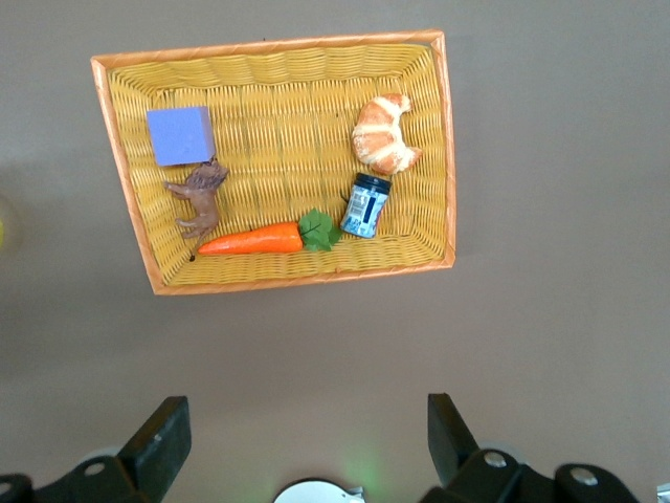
The fingertips will meet the purple cube at 182,138 after a gripper-frame move of 16.1 cm to the left, 15.4 cm up and 31.4 cm forward.
The carrot at 280,238 is at a depth of 53.1 cm.
The TCP must translate sideways to align with the carrot at 280,238, by 6.1 cm to the left.
Looking down the gripper's axis, the fingertips are behind the yellow basket at 285,100 by 37.6 cm.
Counting only the direction the gripper points, the croissant at 380,147 is ahead of the jaw tips by 34.8 cm.
Measured sideways from the fingers, the position of the croissant at 380,147 is 6.7 cm to the right.
The left/right displacement of the yellow basket at 285,100 relative to the tool tip is 5.2 cm to the left.
